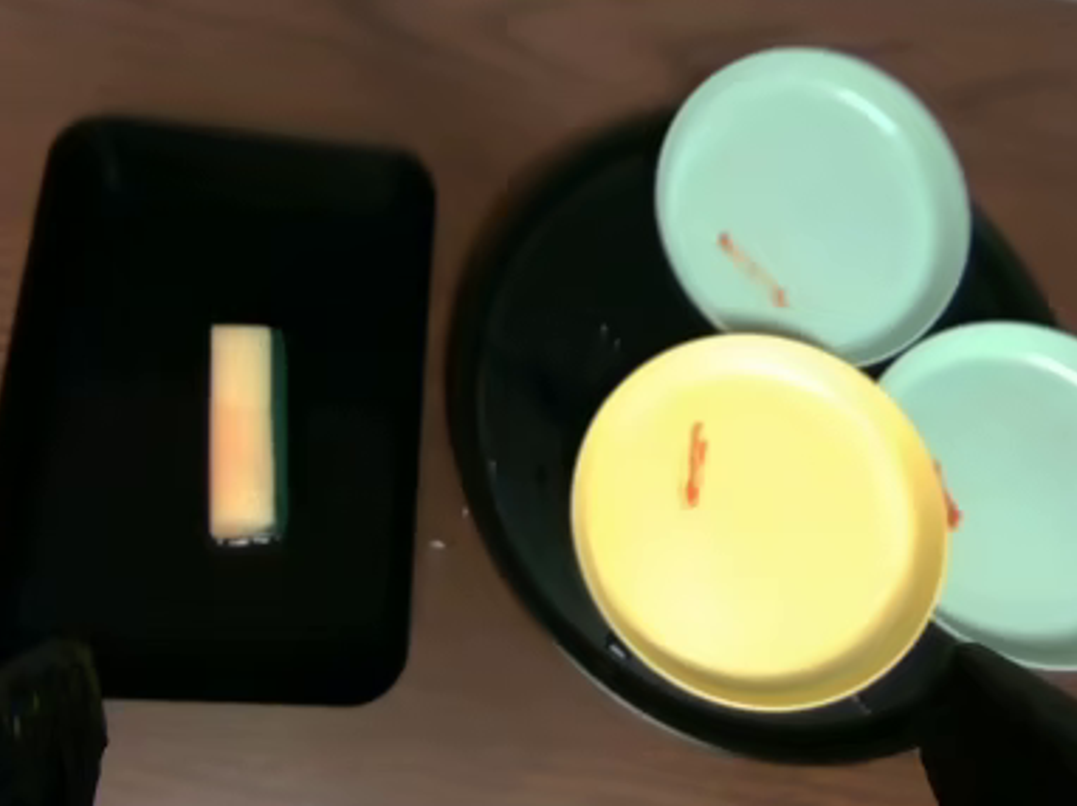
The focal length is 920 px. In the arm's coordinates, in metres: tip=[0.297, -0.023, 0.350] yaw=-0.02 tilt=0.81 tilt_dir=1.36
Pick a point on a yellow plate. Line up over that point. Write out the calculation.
Yellow plate: pixel (754, 491)
Going straight down, the gripper lands at: (363, 680)
Offset right in the picture ~ 0.190 m
Offset up in the picture ~ 0.094 m
Picture right, in the arm's axes = (cos(yaw), sin(yaw)) = (cos(-0.02), sin(-0.02)) = (1.000, -0.020)
Picture up, in the arm's axes = (-sin(yaw), cos(yaw)) = (0.020, 1.000)
Move = offset right * picture right + offset up * picture up = 0.190 * (1.000, -0.020) + 0.094 * (0.020, 1.000) = (0.192, 0.090) m
Goal = tip + move = (0.297, -0.023) + (0.192, 0.090) = (0.489, 0.067) m
Distance to move = sqrt(0.192**2 + 0.090**2) = 0.212 m
Already lined up (within 0.02 m)? 0.212 >= 0.02, so no
